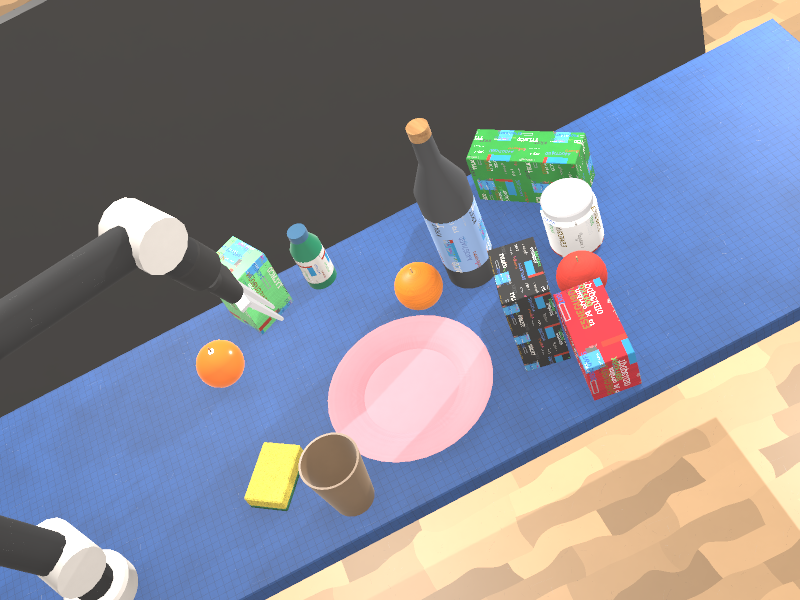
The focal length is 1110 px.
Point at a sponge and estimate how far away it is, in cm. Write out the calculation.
Pixel: (274, 477)
Endpoints: (265, 508), (285, 444)
Apparent size = sqrt((285 - 265)^2 + (508 - 444)^2) = 67 px
Actual size: about 9.2 cm
Depth = focal length * actual size / apparent size = 1110 * 9.2 / 67 = 152.4 cm
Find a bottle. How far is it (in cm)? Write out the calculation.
Pixel: (450, 211)
Endpoints: (422, 212), (471, 193)
Apparent size = sqrt((471 - 422)^2 + (212 - 193)^2) = 53 px
Actual size: about 7.2 cm
Depth = focal length * actual size / apparent size = 1110 * 7.2 / 53 = 150.8 cm
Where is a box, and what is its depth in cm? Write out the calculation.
Pixel: (598, 339)
Endpoints: (576, 286), (620, 390)
Apparent size = sqrt((620 - 576)^2 + (390 - 286)^2) = 113 px
Actual size: about 15.0 cm
Depth = focal length * actual size / apparent size = 1110 * 15.0 / 113 = 147.3 cm
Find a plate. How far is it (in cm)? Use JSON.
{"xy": [411, 388], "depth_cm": 155.4}
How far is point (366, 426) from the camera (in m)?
1.533
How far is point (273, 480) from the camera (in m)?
1.502
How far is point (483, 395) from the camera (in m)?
1.499
